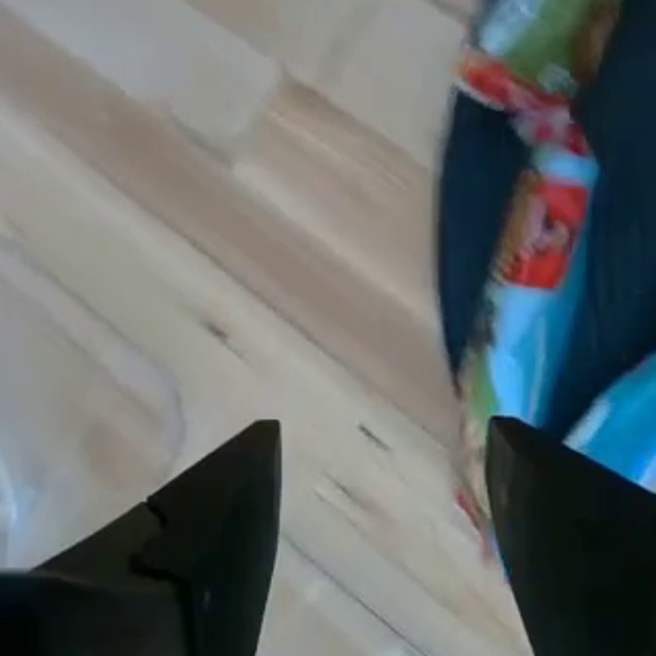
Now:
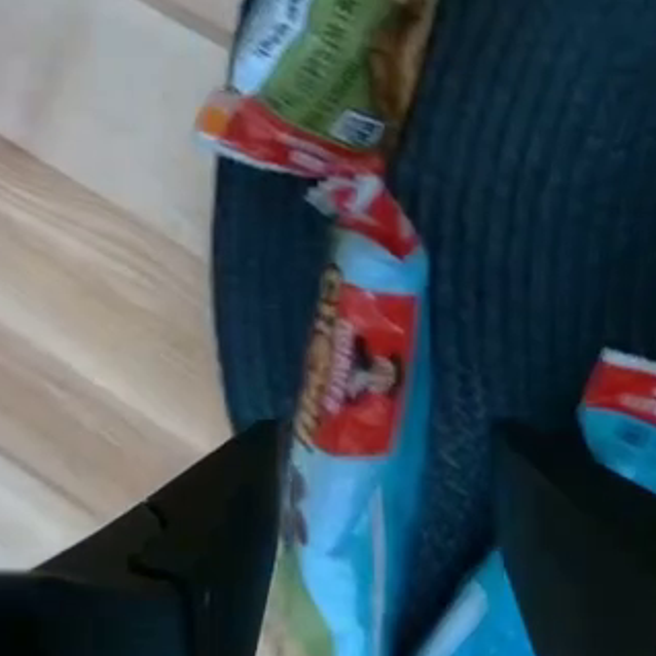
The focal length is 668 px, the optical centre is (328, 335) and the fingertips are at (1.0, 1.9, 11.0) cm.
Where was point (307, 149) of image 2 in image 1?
[523, 94]
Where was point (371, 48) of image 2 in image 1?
[576, 26]
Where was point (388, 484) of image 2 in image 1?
[554, 318]
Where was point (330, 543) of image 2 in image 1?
[510, 345]
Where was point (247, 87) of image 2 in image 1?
[490, 50]
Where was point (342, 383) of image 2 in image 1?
[531, 239]
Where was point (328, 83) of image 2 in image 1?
[543, 49]
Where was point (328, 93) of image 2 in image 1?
[542, 56]
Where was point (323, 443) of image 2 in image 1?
[513, 278]
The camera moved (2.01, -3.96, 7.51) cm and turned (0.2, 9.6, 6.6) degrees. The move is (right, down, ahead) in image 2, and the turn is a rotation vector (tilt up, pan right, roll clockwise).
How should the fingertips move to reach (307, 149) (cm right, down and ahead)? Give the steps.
Match in image 1: (523, 94)
Lens distortion: small
With the camera's turn undone = (523, 94) rotated by (-0.2, -9.6, -6.6) degrees = (379, 90)
Disparity in x = 379 - 307 = 72 px
Pixels from centre = 379 - 328 = 51 px
Depth = (focal length * move right - pixels from centre * move ahead) / disparity = (668 * 2.01 - 51 * 7.51) / 72 = (1342.68 - 383.01) / 72 = 959.67 / 72 = 13.3 cm
Right of the camera = (x - centre x) * depth / focal length = (307 - 328) * 13.3 / 668 = -0.4 cm
Down from the camera = (y - centre y) * depth / focal length = (149 - 335) * 13.3 / 668 = -3.7 cm
From the fingertips = (right, down, depth) - fingertips = (-0.4, -3.7, 13.3) - (1.0, 1.9, 11.0) = (-1.4, -5.6, 2.3) cm
Between the fingers? no
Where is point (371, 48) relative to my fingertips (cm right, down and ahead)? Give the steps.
Match in image 1: (576, 26)
Lens distortion: small
With the camera's turn undone = (576, 26) rotated by (-0.2, -9.6, -6.6) degrees = (420, 23)
Disparity in x = 420 - 371 = 49 px
Pixels from centre = 420 - 328 = 92 px
Depth = (focal length * move right - pixels from centre * move ahead) / disparity = (668 * 2.01 - 92 * 7.51) / 49 = (1342.68 - 690.92) / 49 = 651.76 / 49 = 13.3 cm
Right of the camera = (x - centre x) * depth / focal length = (371 - 328) * 13.3 / 668 = 0.9 cm
Down from the camera = (y - centre y) * depth / focal length = (48 - 335) * 13.3 / 668 = -5.7 cm
From the fingertips = (right, down, depth) - fingertips = (0.9, -5.7, 13.3) - (1.0, 1.9, 11.0) = (-0.1, -7.6, 2.3) cm
Between the fingers? no
